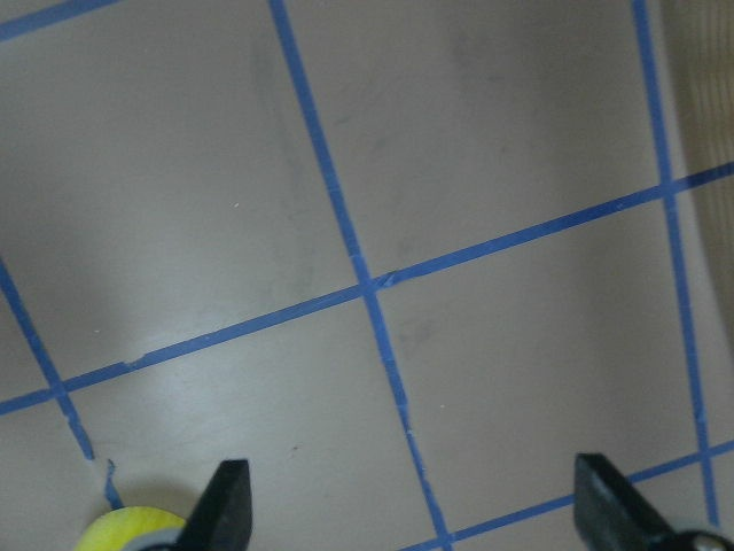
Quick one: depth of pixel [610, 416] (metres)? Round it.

0.45

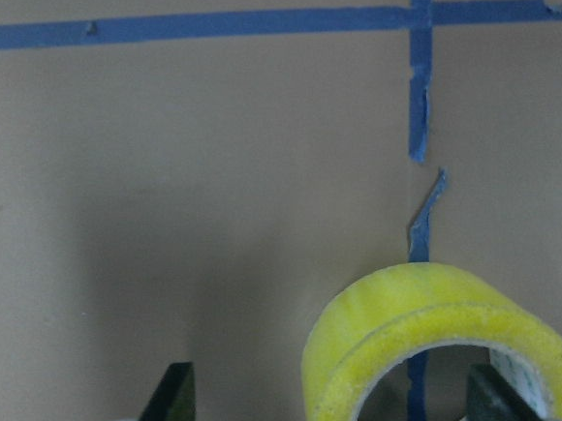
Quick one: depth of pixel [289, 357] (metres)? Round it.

0.22

